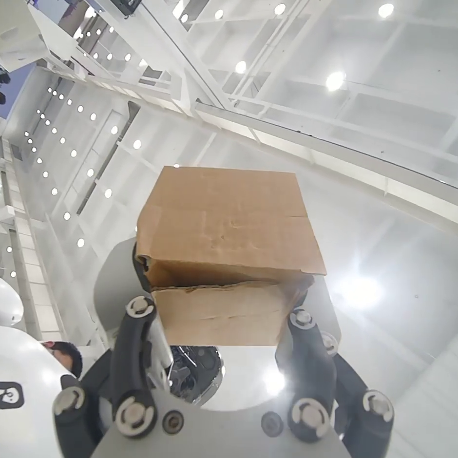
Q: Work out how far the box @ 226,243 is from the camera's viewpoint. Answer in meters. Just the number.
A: 0.100
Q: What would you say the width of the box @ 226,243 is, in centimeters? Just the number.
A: 7.7
